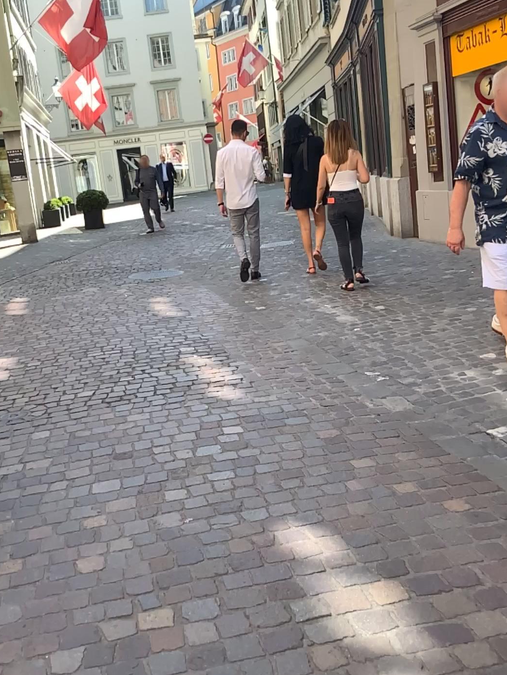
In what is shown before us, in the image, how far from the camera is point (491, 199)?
4.36 metres

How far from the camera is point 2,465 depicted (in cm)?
366

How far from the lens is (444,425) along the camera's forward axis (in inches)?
147

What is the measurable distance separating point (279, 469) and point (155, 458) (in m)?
0.60

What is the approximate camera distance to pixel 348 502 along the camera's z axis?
297cm

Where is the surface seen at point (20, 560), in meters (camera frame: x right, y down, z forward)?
(-0.82, 0.78, 2.74)

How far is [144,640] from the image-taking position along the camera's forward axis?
2210 mm

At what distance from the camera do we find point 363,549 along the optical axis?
2610 millimetres

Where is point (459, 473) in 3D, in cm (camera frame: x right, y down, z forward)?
(82, 54, 317)

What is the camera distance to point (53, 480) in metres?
3.42

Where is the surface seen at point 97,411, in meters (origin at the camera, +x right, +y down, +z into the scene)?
(-0.87, 0.41, 4.33)

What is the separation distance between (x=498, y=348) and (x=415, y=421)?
140cm

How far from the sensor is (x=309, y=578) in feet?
8.07

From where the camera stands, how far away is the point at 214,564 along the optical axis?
8.49 ft
